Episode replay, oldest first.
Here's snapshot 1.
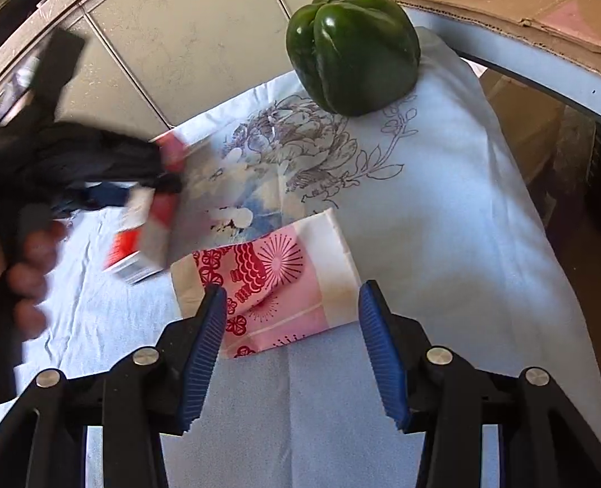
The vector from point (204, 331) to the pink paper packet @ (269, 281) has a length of 6 cm.
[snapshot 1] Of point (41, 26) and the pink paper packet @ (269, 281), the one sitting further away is point (41, 26).
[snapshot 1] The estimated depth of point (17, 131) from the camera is 11 cm.
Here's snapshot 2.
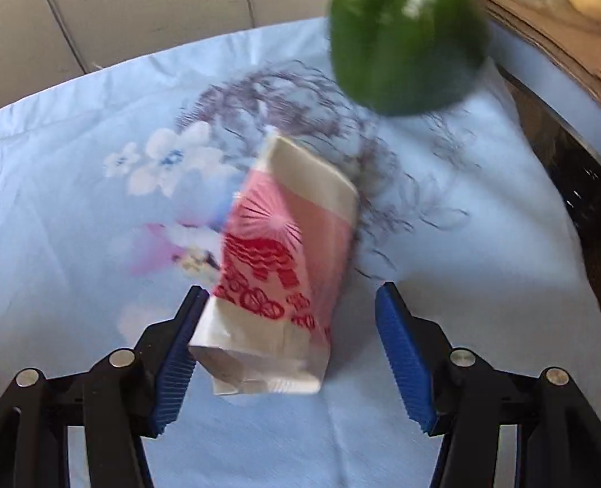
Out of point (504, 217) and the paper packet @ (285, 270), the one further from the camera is point (504, 217).
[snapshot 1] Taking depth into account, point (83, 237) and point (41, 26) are 60 cm apart.
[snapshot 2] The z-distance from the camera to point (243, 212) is 11 cm.
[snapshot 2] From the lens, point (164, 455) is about 11 cm away.
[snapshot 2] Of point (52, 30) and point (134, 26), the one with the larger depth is point (134, 26).
